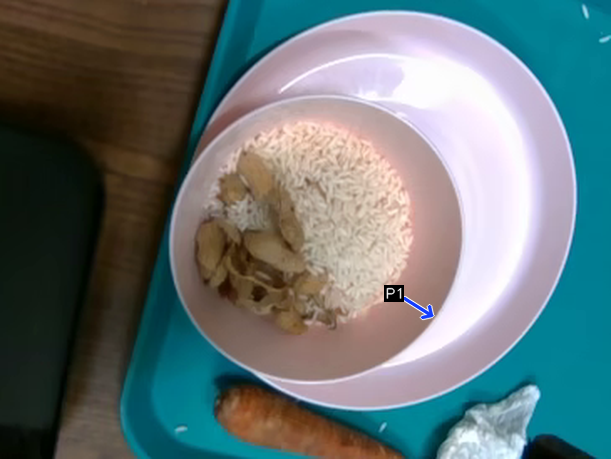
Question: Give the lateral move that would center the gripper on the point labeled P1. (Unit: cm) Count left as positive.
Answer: -6.4

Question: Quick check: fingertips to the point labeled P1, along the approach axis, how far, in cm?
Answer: 13.0

